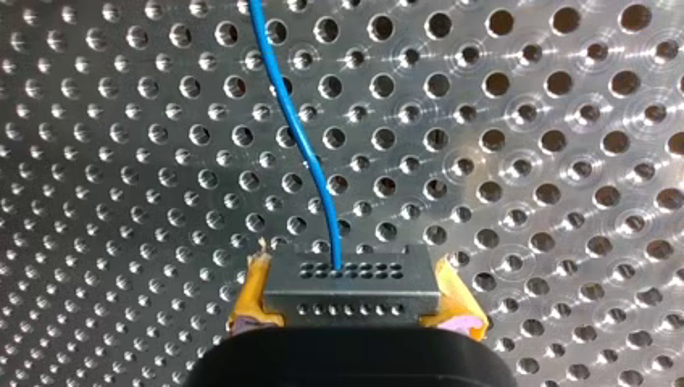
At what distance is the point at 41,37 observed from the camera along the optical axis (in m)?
0.21

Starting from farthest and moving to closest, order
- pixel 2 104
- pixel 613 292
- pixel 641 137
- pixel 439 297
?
pixel 2 104 → pixel 613 292 → pixel 641 137 → pixel 439 297

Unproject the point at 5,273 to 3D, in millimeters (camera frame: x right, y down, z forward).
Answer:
(-194, 38, 279)

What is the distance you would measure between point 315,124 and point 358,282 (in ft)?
0.31

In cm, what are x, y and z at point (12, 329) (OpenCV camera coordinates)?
(-20.2, 7.5, 29.6)

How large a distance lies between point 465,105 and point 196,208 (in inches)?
5.03

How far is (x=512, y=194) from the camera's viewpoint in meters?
0.18

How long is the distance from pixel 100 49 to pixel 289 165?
9.3 cm

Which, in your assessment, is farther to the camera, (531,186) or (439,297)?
(531,186)

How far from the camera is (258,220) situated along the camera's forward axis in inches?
8.69

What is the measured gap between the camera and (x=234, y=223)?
0.22m

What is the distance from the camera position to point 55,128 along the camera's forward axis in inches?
8.92

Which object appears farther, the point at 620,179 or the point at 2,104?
the point at 2,104

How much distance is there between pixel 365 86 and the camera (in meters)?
0.18

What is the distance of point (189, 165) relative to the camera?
21.5 cm

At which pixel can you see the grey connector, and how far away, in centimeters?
(352,286), 11.5 centimeters

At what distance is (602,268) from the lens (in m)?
0.19

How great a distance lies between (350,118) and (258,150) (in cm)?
4.3
